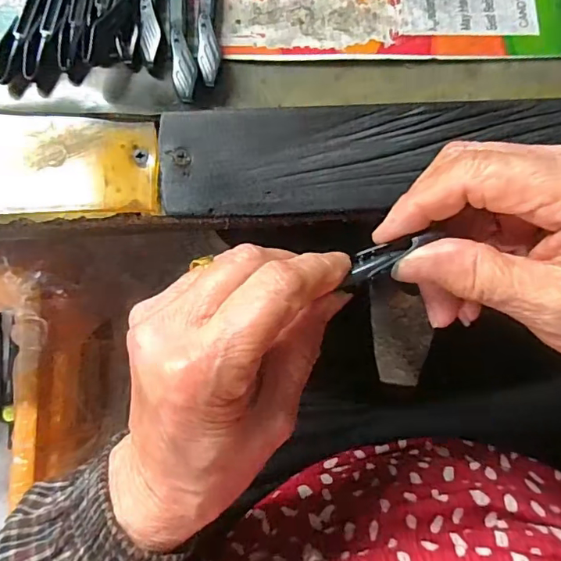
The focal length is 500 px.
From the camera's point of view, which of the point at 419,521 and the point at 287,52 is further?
the point at 419,521

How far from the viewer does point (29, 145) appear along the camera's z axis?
0.22m

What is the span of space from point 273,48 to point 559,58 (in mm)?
147

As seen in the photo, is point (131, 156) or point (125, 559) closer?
point (125, 559)

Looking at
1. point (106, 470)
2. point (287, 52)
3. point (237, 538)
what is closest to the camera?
point (106, 470)

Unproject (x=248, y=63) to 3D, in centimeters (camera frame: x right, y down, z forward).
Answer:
(-1.6, -10.7, 23.6)

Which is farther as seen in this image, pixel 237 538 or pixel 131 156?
pixel 237 538

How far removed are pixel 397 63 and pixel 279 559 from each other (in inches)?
10.50

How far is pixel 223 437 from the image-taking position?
168 mm

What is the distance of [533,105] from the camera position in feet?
0.77

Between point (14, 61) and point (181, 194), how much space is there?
0.316 ft

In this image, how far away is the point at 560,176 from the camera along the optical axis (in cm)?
15.7

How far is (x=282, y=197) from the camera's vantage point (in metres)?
0.23

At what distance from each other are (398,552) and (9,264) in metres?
0.30

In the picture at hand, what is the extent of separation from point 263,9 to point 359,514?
272mm

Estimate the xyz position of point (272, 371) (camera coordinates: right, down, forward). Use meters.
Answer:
(-0.003, 0.032, 0.184)

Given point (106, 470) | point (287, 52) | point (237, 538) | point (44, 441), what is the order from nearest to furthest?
point (106, 470) → point (287, 52) → point (237, 538) → point (44, 441)

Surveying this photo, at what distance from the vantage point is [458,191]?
6.64 inches

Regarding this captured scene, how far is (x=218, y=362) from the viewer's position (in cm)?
15.6

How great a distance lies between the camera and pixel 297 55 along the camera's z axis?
0.24 meters

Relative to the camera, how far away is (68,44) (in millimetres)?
217

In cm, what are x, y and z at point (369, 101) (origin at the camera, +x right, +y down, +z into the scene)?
(4.4, -9.1, 24.5)

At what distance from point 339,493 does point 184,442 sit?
16.2cm
